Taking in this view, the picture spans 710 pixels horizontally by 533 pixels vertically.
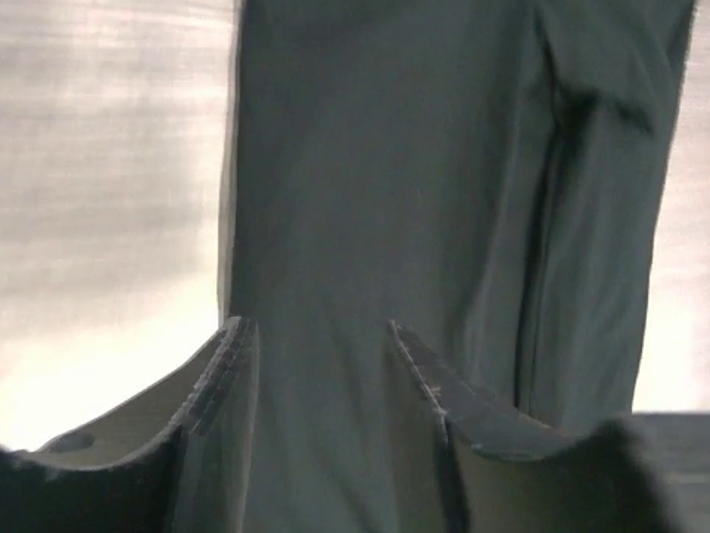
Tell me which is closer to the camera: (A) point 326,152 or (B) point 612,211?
(A) point 326,152

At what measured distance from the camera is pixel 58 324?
0.568ft

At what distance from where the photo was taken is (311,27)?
0.637 feet

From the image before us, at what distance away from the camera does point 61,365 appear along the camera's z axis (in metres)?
0.18

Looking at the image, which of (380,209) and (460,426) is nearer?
(460,426)

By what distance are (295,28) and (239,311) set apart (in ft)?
0.32

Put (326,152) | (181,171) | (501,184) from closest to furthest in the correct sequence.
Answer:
1. (181,171)
2. (326,152)
3. (501,184)

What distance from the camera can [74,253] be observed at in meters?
0.17

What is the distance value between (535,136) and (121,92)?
17.5 cm

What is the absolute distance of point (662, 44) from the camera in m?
0.29

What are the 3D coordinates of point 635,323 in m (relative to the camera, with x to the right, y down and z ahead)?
(0.158, 0.032, 0.332)

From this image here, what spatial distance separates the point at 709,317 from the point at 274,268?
0.31 meters

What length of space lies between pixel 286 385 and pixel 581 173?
170 mm

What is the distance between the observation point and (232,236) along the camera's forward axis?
0.20 metres

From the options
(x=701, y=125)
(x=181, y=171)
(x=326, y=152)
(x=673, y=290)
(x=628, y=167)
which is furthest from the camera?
(x=673, y=290)

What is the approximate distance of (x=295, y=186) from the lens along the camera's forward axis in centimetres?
20.3

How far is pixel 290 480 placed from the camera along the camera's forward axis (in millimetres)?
226

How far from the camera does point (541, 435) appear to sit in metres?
0.08

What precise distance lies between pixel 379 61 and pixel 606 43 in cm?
12.6

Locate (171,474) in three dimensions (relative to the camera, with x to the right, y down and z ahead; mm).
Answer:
(-21, 24, 64)

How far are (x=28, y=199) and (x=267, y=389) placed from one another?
4.07 inches

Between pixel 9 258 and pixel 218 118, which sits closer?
pixel 9 258

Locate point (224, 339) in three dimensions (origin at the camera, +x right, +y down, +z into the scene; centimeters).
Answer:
(-2.8, 1.6, 12.3)
